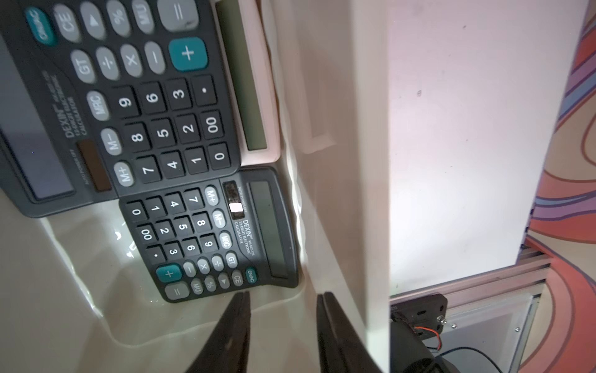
How far above or below the gripper's pointing line does the pink calculator at x=256, y=97 sit in the in-hand camera in metres? Reply in plain English.
Looks like 0.073 m up.
Robot self-check: advance 0.08 m in gripper direction; still short of the pink calculator at x=256, y=97? Return a boolean.
True
gripper has to go right for the pink calculator at x=256, y=97? Return a boolean.
False
